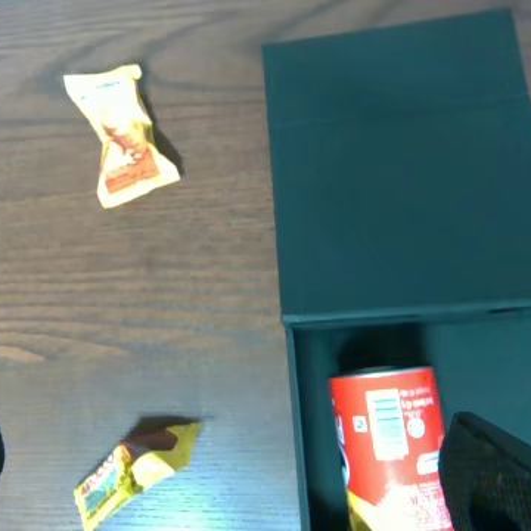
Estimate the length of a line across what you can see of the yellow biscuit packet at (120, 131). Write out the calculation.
Actual size: about 10.7 cm
Opposite edges: (101, 74), (141, 193)
Size in pixels = sqrt((141 - 101)^2 + (193 - 74)^2) = 126 px
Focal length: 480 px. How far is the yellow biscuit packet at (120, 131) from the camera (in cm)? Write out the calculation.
Depth = focal length * actual size / size in pixels = 480 * 10.7 / 126 = 40.8 cm
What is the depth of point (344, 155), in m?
0.362
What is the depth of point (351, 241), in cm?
31.2
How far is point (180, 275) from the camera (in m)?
0.387
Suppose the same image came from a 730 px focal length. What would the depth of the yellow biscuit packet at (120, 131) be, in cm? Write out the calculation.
Depth = focal length * actual size / size in pixels = 730 * 10.7 / 126 = 62.0 cm
